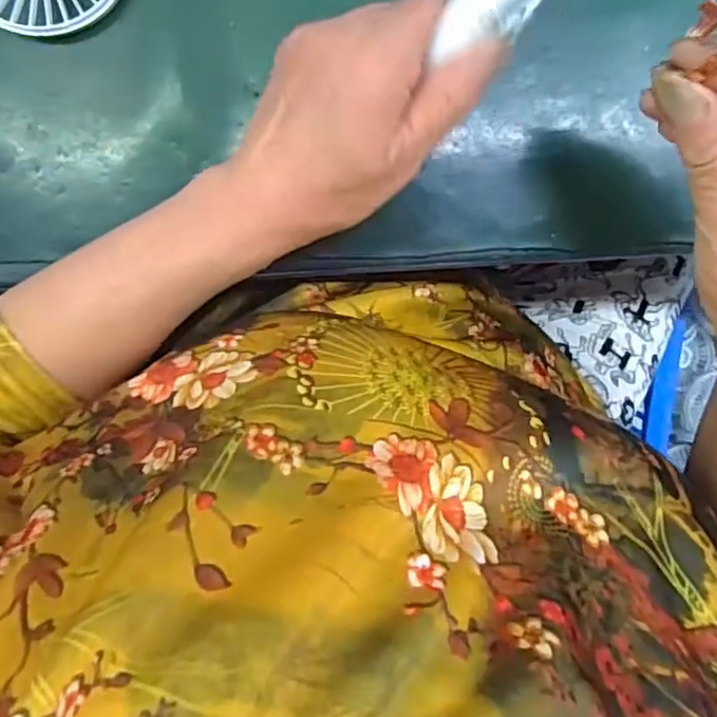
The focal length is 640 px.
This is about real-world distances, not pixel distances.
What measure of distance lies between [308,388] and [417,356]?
0.172 feet

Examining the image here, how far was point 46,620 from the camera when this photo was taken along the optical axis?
160 millimetres

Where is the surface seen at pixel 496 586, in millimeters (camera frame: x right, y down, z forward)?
(39, 63, 198)

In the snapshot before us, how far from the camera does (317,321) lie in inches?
10.02

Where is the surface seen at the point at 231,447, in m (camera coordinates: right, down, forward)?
(-0.037, 0.024, 0.190)

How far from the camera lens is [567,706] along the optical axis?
0.171 metres

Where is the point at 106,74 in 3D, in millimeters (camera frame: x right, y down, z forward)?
(-124, -139, 289)

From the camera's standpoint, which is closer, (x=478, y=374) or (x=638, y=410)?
(x=478, y=374)

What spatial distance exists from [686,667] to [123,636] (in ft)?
0.520

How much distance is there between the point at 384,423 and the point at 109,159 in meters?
0.198

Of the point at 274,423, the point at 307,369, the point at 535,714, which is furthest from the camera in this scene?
the point at 307,369

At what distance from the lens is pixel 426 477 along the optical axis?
7.95 inches

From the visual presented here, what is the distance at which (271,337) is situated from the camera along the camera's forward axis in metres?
0.243

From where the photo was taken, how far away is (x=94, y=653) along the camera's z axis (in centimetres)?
14.5

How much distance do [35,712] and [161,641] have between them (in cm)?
2.8

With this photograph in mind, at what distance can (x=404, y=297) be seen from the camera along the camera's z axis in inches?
13.39

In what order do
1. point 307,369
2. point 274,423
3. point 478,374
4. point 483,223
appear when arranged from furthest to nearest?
point 483,223 > point 478,374 > point 307,369 > point 274,423

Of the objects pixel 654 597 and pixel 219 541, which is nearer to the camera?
pixel 219 541

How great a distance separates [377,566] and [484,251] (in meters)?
0.180

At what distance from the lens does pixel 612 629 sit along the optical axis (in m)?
0.207

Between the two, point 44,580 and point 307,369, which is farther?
point 307,369

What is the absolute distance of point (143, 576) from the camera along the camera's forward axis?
0.160m

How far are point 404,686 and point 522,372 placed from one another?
0.679 ft
